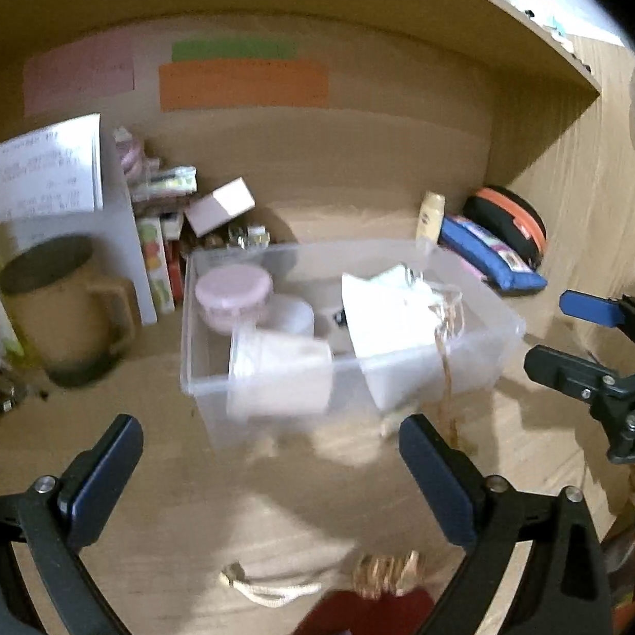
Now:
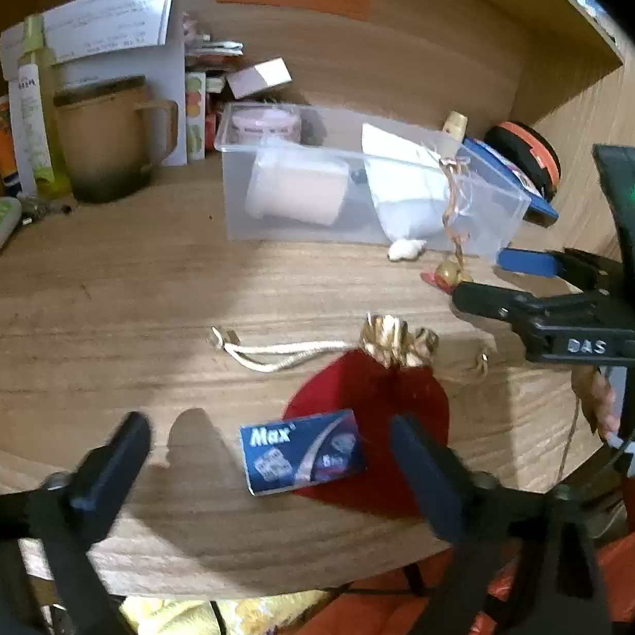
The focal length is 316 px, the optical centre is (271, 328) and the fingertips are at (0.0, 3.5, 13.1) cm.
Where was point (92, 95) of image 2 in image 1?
[39, 281]
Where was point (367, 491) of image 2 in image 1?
out of view
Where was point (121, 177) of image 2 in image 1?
[90, 360]
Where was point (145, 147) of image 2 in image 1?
[109, 325]
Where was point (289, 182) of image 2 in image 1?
[269, 393]
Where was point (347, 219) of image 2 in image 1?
[336, 398]
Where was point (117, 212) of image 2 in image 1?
[94, 402]
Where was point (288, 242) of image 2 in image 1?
[276, 440]
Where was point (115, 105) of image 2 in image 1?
[66, 293]
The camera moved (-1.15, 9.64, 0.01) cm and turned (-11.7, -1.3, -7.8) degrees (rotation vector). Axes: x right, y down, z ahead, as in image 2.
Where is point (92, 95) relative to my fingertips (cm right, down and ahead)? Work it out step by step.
In image 1: (39, 281)
Lens distortion: too large to triangulate
Depth ≈ 16.8 cm
Right of the camera ≈ -14.2 cm
Down from the camera ≈ -18.5 cm
From the fingertips = (right, down, depth) − fingertips = (-14.2, -18.5, 16.8) − (0.0, 3.5, 13.1) = (-14.2, -22.0, 3.7) cm
Is that point where the fingertips would close? no
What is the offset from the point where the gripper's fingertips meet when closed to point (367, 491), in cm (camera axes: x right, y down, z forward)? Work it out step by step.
In image 1: out of view, so can't triangulate
Depth ≈ 11.2 cm
Right of the camera ≈ 3.9 cm
Down from the camera ≈ 6.6 cm
From the fingertips = (right, down, depth) − fingertips = (3.9, 6.6, 11.2) − (0.0, 3.5, 13.1) = (3.9, 3.1, -1.9) cm
Is that point where the fingertips would close? no
